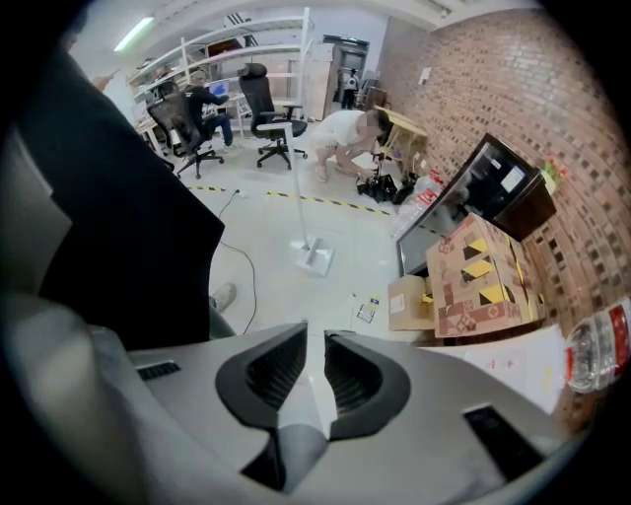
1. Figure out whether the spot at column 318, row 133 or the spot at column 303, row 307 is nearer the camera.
the spot at column 303, row 307
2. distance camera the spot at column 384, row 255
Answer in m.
1.097 meters
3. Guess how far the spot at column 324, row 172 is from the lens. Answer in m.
1.462 meters
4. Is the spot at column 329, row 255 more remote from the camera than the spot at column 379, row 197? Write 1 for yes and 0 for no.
0
